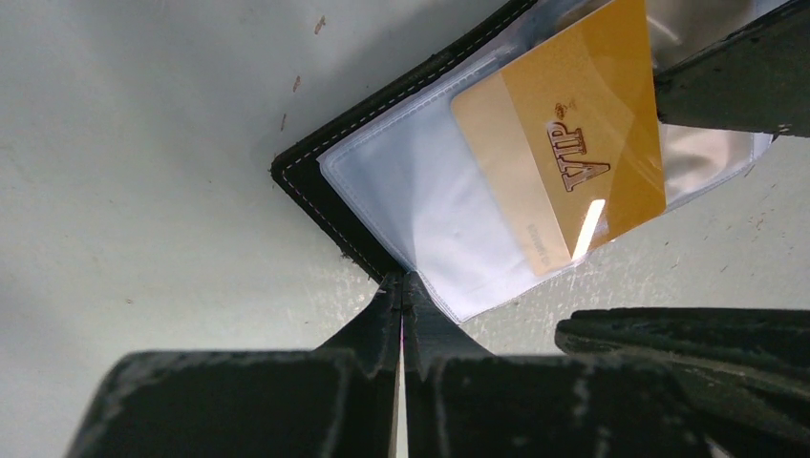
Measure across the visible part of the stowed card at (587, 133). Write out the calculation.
True span ≈ 5.3 cm
Endpoints: (491, 187), (653, 97)
Span in pixels = √((653 − 491)² + (187 − 97)²) = 185 px
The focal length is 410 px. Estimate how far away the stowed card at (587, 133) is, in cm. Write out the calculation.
Depth = focal length × true span / span in pixels = 410 × 5.3 / 185 = 11.7 cm
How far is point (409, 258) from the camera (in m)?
0.14
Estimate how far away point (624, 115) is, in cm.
12.0
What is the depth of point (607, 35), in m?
0.11
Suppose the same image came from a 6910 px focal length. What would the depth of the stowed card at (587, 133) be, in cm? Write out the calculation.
Depth = focal length × true span / span in pixels = 6910 × 5.3 / 185 = 198.0 cm
